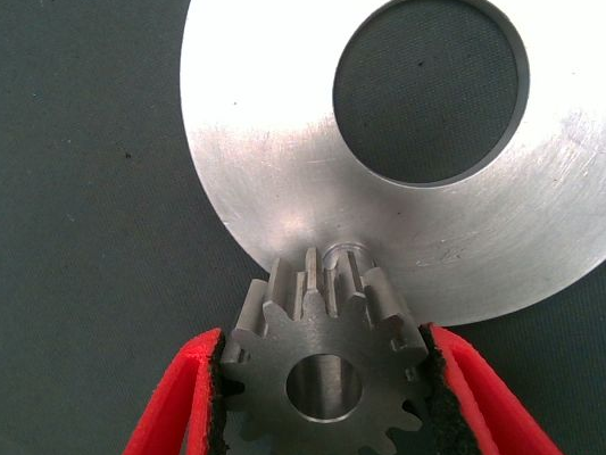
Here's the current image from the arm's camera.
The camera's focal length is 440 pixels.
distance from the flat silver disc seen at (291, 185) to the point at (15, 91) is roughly 9.3cm
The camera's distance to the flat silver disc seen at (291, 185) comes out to 12.6cm.
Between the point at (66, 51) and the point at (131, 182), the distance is 4.3cm.
